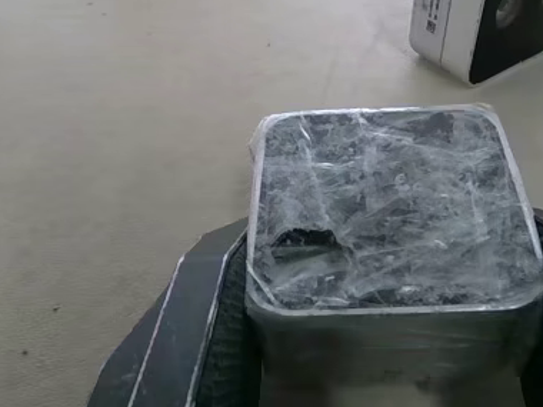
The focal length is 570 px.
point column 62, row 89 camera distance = 15.1cm
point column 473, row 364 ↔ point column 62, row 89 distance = 12.2cm
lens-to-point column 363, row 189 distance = 8.4cm
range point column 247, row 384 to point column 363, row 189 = 3.2cm
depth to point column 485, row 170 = 8.4cm
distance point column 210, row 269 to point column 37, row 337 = 4.3cm
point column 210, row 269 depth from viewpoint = 7.5cm
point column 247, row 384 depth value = 7.4cm
